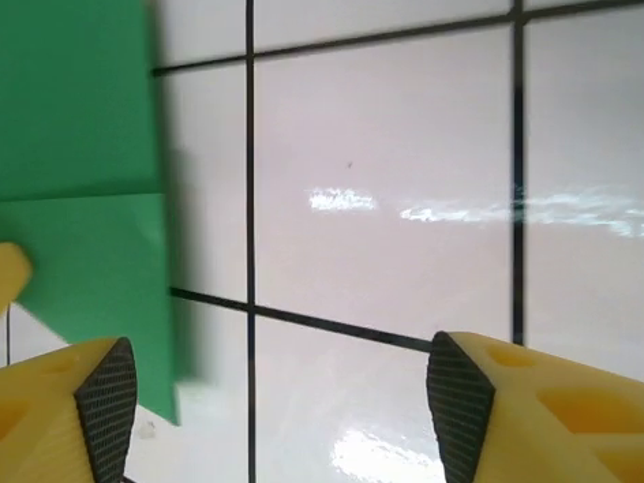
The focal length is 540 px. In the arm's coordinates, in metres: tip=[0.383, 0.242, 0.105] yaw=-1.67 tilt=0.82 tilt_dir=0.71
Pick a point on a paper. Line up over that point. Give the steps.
Paper: pixel (26, 92)
Going straight down, the gripper lands at: (462, 288)
Gap right in the picture: about -0.156 m
Gap up in the picture: about 0.076 m
Picture right, in the arm's axes = (cos(yaw), sin(yaw)) = (cos(-1.67), sin(-1.67)) = (-0.099, -0.995)
Picture up, in the arm's axes = (-sin(yaw), cos(yaw)) = (0.995, -0.099)
Move = gap right * picture right + gap up * picture up = -0.156 * (-0.099, -0.995) + 0.076 * (0.995, -0.099) = (0.091, 0.148) m
Goal = tip + move = (0.383, 0.242) + (0.091, 0.148) = (0.474, 0.390) m
Distance to move = sqrt(0.091^2 + 0.148^2) = 0.174 m
Lined up before moving (within 0.02 m)? 0.174 >= 0.02, so no
